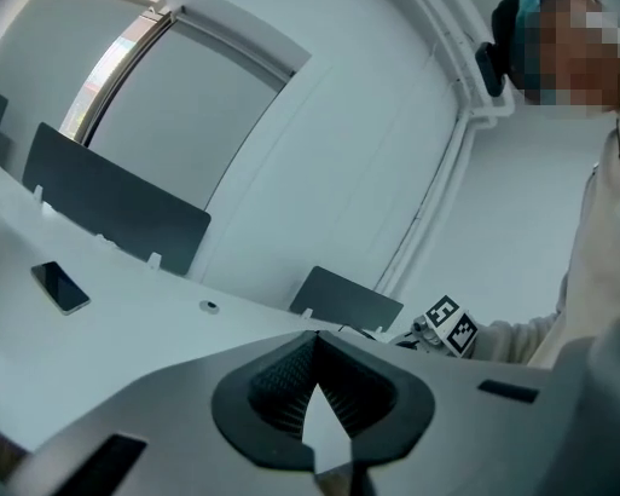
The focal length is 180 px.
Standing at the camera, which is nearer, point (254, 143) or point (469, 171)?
point (254, 143)

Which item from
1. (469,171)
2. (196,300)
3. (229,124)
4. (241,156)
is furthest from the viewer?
(469,171)

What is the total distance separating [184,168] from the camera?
26.80 inches

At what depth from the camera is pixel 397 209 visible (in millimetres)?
1057

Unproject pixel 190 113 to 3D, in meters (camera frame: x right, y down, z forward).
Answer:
(-0.535, -0.596, 0.617)

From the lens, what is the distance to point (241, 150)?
1.956ft

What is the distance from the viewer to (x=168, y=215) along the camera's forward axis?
1.631 feet

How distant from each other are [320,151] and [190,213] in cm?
57.8

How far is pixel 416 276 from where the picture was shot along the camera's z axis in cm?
122.5

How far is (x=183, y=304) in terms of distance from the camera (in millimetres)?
472

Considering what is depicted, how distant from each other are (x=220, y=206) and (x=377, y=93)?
978 mm

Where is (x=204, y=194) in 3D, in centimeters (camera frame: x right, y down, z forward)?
(-47.6, -24.2, 74.6)

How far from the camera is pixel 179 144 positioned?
642mm

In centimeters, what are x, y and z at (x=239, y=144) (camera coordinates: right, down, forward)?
(-32.4, -47.4, 74.6)

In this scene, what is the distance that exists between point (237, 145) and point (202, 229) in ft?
1.466

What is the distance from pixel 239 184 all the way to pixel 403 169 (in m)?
0.932

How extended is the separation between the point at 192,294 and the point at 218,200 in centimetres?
34.1

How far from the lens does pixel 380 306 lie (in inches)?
41.64

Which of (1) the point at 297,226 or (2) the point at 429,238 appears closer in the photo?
(1) the point at 297,226

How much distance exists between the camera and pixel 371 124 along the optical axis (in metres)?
0.811

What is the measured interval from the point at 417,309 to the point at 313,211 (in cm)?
104.6

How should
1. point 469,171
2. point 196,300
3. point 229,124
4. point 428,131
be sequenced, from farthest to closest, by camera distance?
point 469,171 > point 428,131 > point 229,124 > point 196,300

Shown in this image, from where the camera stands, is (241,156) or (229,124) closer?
(241,156)
